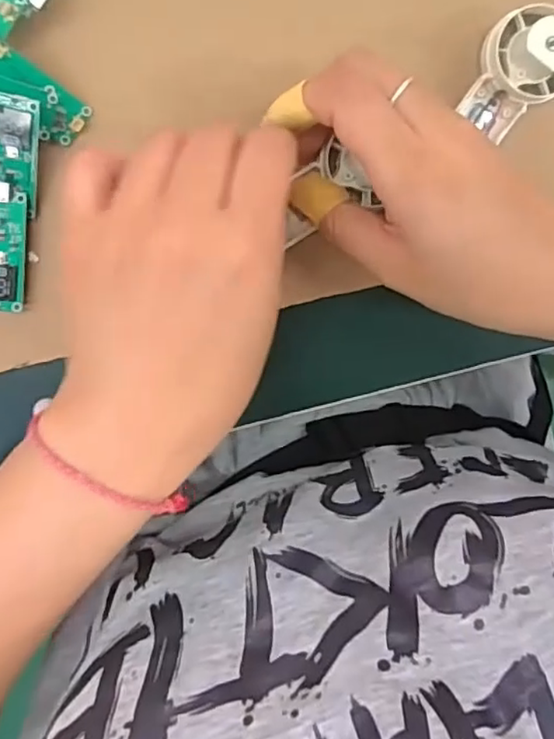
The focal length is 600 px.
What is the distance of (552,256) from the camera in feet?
0.670

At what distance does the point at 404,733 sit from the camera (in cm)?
17.4

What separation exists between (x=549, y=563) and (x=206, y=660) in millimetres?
114

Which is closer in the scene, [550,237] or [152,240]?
[152,240]

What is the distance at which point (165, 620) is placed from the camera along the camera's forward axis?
226 mm

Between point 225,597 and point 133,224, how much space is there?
13.3 cm

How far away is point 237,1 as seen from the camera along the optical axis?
240 millimetres

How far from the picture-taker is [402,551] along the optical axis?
0.735 feet

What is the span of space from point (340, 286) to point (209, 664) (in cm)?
14.8

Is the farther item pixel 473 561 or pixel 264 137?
pixel 473 561

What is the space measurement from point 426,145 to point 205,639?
17.9 centimetres

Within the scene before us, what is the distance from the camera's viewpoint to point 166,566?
24.3 cm

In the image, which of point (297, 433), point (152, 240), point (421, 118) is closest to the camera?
point (152, 240)

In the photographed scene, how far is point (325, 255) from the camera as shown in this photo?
25.6 centimetres

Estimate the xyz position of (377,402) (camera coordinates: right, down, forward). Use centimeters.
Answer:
(5.6, 1.6, 34.0)

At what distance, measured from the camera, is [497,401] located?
38.8 cm

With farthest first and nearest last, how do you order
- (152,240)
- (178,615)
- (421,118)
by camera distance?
(178,615) → (421,118) → (152,240)

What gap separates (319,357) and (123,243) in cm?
12.7

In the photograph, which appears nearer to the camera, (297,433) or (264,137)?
(264,137)

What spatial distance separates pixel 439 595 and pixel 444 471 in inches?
2.30

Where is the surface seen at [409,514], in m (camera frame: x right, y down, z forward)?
(0.050, 0.052, 0.236)

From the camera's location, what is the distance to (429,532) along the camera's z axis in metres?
0.226

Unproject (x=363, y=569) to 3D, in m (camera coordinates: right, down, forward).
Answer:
(0.030, 0.067, 0.223)
